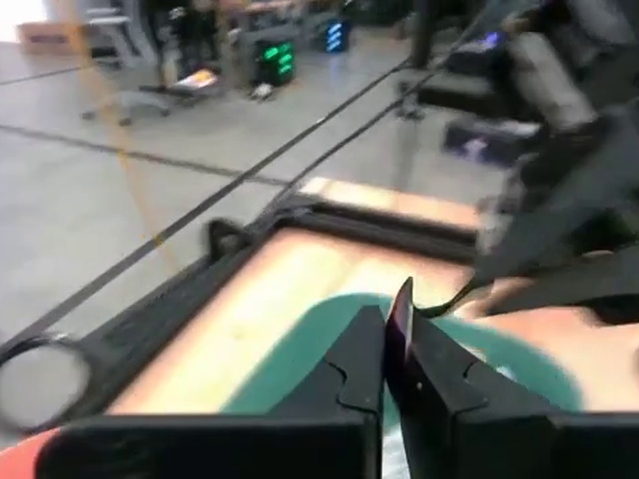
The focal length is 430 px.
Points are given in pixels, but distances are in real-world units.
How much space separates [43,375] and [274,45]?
385.2cm

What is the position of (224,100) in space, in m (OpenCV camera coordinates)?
(-0.899, -1.322, 4.155)

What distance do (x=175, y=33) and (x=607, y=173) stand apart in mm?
4618

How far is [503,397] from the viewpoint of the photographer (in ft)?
0.194

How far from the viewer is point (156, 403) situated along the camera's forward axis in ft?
1.233

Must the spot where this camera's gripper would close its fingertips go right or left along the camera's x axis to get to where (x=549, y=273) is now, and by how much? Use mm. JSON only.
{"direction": "right", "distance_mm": 59}

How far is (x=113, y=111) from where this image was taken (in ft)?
12.108

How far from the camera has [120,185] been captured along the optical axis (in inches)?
104.37

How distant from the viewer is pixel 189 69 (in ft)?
13.961

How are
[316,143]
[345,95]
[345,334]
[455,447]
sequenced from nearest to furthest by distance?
[455,447]
[345,334]
[316,143]
[345,95]

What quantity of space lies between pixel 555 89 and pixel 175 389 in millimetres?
370

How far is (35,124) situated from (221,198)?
199.3 centimetres

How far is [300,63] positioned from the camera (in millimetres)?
5364

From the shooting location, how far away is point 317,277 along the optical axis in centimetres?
53.2

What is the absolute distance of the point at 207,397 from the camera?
38.3 cm

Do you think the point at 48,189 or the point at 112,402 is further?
the point at 48,189

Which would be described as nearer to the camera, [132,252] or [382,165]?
[132,252]

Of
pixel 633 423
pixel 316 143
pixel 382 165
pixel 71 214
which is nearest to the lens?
pixel 633 423

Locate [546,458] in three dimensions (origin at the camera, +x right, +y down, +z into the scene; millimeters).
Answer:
(19, 18, 35)

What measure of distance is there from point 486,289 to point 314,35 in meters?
5.896

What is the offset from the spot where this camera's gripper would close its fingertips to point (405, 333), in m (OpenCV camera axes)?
(0.002, -0.002, -0.024)

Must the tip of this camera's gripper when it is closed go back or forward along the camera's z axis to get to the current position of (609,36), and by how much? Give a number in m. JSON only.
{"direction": "forward", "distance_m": 0.041}

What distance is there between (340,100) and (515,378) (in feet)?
13.898

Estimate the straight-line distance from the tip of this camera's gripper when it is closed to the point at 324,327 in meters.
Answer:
0.207

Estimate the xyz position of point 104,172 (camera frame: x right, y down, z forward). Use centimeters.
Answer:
(-136.5, -42.8, 280.7)

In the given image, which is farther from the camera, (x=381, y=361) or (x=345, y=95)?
(x=345, y=95)

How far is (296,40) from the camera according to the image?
5197mm
